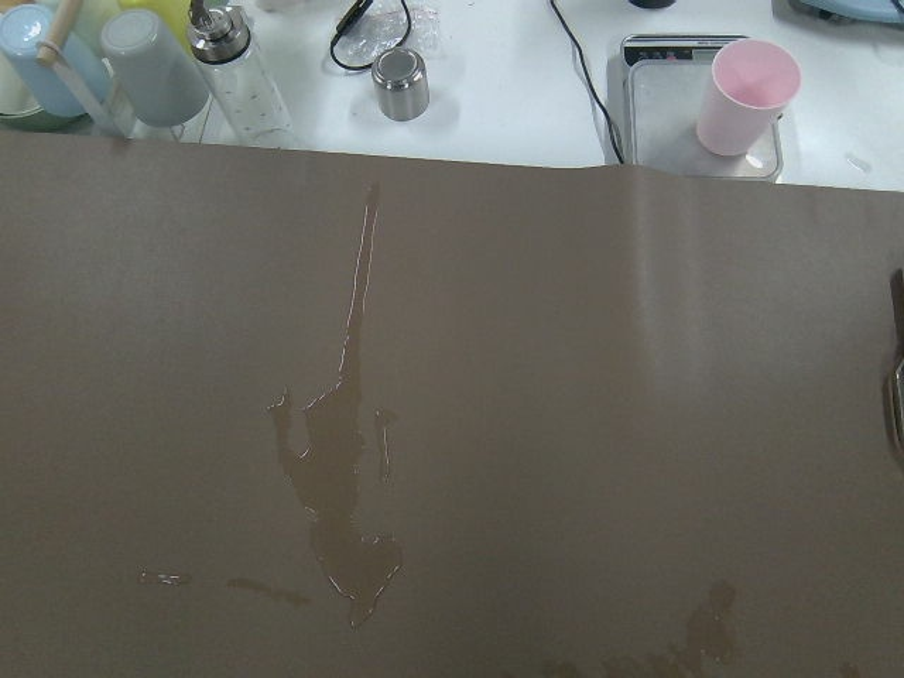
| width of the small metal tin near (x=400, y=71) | 5.2 cm |
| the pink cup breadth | 6.5 cm |
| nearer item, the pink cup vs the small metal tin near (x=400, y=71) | The pink cup |
